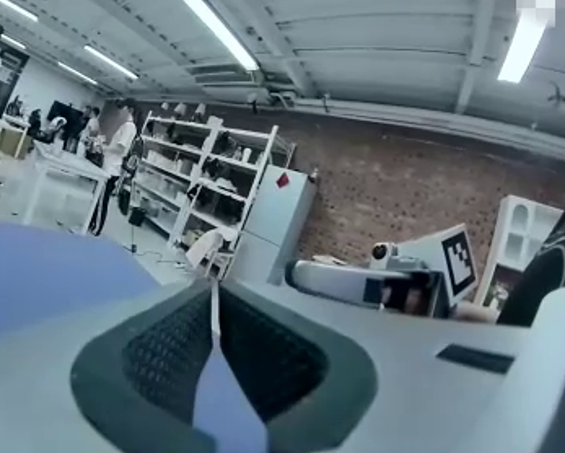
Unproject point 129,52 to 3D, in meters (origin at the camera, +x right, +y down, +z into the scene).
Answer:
(-2.835, -3.278, 3.267)

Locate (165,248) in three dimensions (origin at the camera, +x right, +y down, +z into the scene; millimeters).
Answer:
(-1546, 358, 3125)

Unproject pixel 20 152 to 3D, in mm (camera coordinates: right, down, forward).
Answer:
(-4800, -1071, 2750)

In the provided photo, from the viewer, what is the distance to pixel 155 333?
0.262ft

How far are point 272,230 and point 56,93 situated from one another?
5.29 meters

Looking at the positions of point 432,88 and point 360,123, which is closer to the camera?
point 432,88

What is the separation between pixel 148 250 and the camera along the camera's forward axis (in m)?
2.79

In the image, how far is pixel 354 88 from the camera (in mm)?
3075

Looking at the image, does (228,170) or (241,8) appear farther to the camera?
(228,170)

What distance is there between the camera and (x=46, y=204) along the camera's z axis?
216.0 centimetres

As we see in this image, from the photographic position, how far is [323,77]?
2.99 m

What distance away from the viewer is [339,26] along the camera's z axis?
1.98 m

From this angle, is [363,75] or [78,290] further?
[363,75]

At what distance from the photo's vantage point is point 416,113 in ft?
8.53

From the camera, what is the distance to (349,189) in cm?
316.0

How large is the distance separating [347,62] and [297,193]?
1.66 meters

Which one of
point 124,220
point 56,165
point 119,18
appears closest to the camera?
point 56,165

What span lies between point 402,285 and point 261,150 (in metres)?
3.27

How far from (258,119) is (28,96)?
16.395 feet

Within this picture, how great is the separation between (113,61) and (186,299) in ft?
17.12

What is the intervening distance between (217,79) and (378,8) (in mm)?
2547

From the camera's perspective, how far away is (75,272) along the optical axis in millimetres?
434

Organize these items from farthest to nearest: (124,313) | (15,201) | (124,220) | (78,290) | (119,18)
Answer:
1. (124,220)
2. (119,18)
3. (15,201)
4. (78,290)
5. (124,313)
